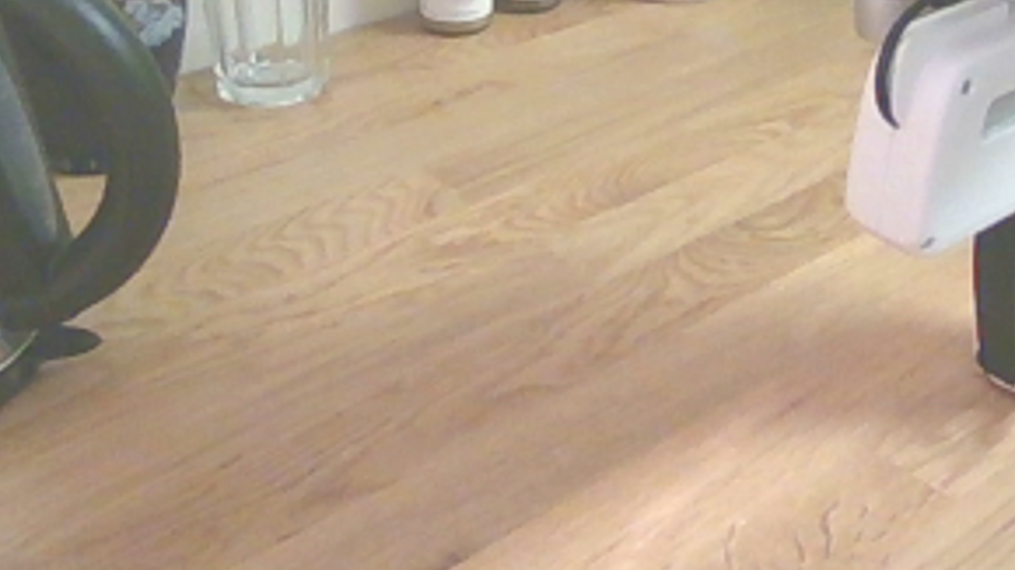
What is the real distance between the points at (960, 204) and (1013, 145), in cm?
3.1
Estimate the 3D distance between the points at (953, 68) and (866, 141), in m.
0.043
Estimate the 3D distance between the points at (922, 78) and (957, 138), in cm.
2.5
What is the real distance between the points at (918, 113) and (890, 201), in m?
0.034
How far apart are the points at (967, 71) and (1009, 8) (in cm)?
3.6
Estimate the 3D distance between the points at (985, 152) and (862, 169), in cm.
4.2
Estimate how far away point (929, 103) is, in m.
0.441
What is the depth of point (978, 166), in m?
0.466
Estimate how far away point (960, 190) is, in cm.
46.3
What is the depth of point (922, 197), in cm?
45.1
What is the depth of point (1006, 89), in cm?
46.6
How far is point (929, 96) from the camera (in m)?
0.441
